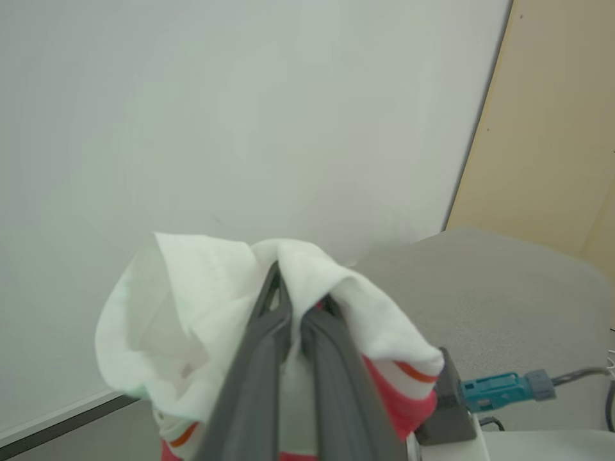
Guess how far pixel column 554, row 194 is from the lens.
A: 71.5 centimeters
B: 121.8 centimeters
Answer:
B: 121.8 centimeters
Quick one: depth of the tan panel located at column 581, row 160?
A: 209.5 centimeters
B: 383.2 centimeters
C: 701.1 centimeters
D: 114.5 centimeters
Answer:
D: 114.5 centimeters
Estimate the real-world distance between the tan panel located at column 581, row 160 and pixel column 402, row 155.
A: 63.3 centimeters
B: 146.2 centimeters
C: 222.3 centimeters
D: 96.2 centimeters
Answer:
A: 63.3 centimeters
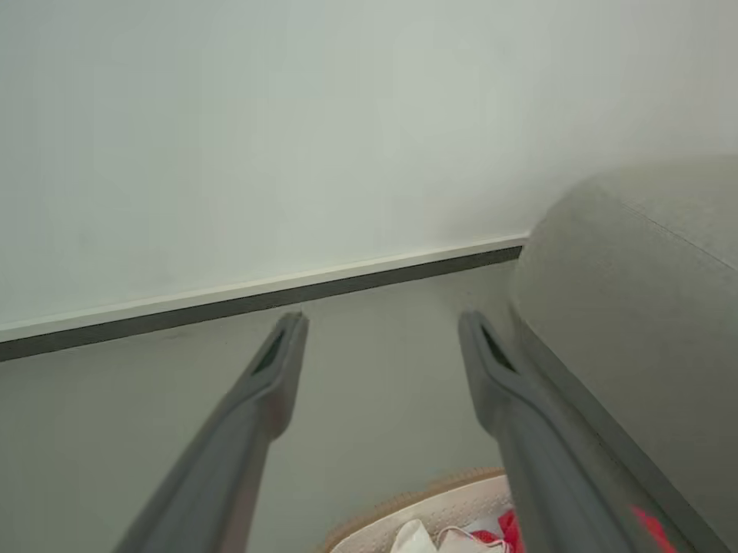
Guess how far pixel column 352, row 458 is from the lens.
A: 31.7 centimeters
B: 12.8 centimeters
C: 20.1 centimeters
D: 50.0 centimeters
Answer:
D: 50.0 centimeters
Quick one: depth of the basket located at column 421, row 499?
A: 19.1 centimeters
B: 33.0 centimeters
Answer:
B: 33.0 centimeters
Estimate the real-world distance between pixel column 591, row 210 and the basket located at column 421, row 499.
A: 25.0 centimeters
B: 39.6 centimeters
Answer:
B: 39.6 centimeters
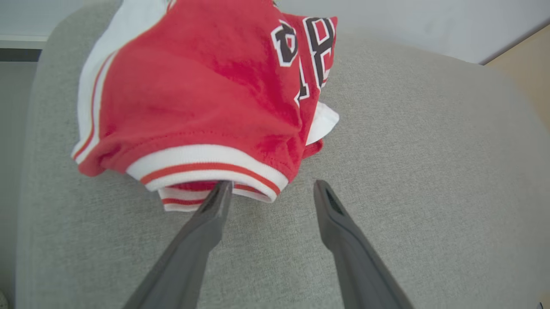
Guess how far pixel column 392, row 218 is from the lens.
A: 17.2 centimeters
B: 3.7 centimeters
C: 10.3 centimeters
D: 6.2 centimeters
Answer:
A: 17.2 centimeters
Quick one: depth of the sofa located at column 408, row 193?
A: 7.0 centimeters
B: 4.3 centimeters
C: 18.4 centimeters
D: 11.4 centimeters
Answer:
C: 18.4 centimeters
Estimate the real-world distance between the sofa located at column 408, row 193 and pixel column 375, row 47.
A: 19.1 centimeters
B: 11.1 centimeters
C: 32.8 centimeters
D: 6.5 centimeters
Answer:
A: 19.1 centimeters
